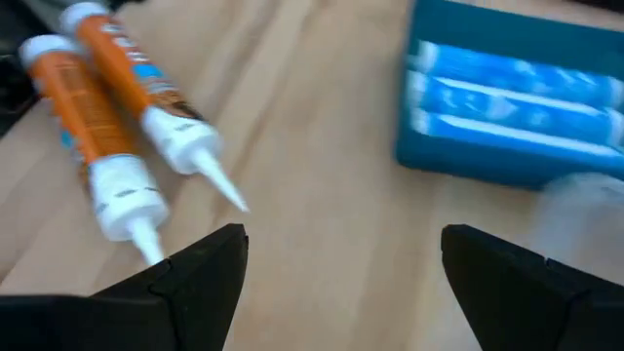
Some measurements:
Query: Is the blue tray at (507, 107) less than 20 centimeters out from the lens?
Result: No
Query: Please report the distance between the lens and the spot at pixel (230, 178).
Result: 30.3 centimeters
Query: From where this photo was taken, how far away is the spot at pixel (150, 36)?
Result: 37.6 centimeters
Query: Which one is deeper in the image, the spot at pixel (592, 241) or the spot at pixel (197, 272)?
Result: The spot at pixel (592, 241)
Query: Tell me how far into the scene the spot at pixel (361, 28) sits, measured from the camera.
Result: 39.9 centimeters
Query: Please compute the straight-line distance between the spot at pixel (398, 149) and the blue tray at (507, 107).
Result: 10.8 centimeters
